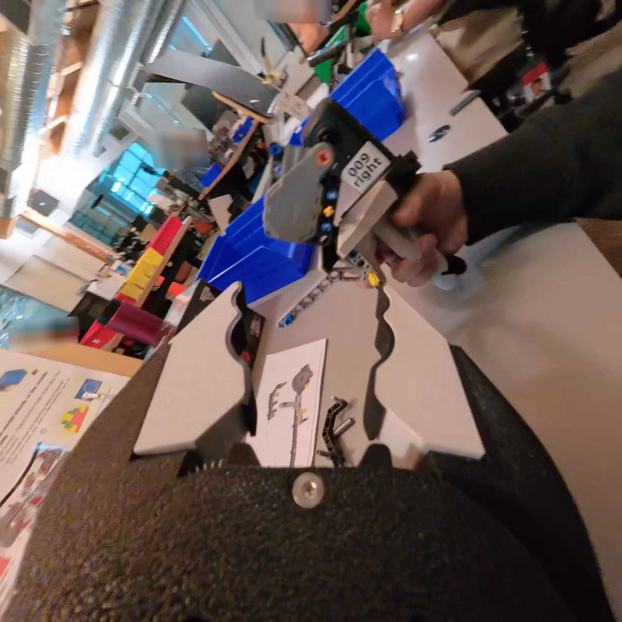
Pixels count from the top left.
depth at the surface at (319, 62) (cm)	85.9
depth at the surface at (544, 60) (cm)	77.4
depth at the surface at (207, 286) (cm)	43.3
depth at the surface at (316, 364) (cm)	34.4
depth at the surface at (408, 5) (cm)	77.5
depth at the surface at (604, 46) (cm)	113.7
